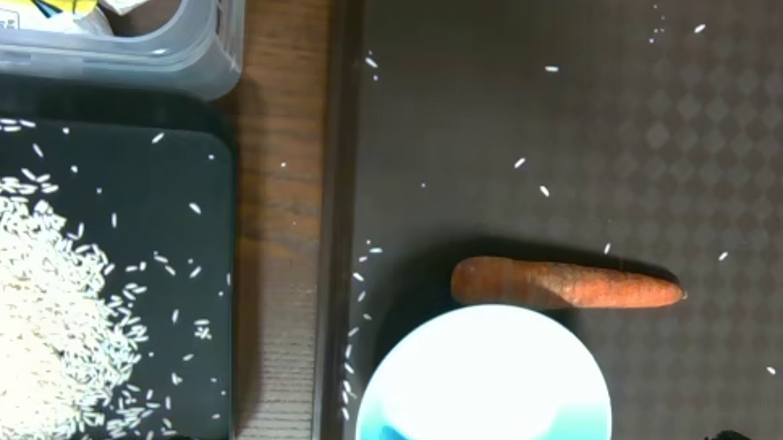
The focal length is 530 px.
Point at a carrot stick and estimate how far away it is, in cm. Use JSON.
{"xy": [494, 279], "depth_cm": 27.6}
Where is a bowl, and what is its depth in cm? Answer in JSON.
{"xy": [482, 439], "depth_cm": 28.5}
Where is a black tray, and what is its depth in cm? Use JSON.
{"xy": [688, 133], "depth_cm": 29.2}
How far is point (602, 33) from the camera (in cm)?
27.9
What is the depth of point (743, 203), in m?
0.301
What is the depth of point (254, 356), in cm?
26.6
